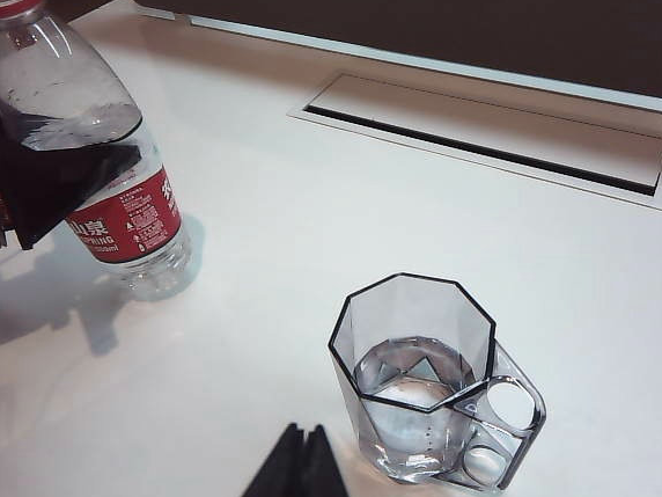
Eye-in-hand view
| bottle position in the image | (108, 187) |
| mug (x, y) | (426, 371) |
